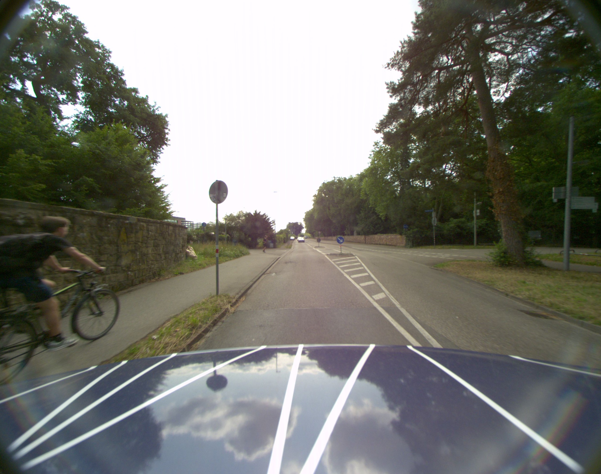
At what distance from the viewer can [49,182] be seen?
1141 centimetres

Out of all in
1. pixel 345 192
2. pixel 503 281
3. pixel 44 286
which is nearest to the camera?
pixel 44 286

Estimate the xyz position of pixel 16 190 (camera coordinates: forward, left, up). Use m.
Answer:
(8.47, 11.44, 1.98)

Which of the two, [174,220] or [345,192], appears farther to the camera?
[345,192]

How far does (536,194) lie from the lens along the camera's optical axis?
2512cm

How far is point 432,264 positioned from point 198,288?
43.6 feet

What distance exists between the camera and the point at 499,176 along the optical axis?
10.2 metres

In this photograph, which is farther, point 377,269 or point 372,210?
point 372,210

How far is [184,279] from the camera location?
7915mm

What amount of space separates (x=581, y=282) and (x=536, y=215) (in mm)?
24254

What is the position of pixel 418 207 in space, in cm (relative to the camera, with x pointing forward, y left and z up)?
(2674, -1475, 397)

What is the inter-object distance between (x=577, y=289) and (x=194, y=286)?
1164 centimetres

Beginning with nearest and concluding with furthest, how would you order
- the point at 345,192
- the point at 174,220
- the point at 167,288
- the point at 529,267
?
1. the point at 167,288
2. the point at 529,267
3. the point at 174,220
4. the point at 345,192

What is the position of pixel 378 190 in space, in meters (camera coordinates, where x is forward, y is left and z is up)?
(37.19, -13.48, 8.60)

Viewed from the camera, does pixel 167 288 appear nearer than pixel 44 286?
No

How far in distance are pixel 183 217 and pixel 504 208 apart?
20.4 meters

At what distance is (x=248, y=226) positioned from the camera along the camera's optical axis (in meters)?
26.4

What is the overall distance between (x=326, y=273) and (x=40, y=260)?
8211mm

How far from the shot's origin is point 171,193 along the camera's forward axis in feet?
57.3

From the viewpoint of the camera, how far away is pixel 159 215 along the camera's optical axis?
1441 centimetres

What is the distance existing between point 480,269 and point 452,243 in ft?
53.0

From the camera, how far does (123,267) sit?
5.66 meters

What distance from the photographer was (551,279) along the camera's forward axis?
815 cm
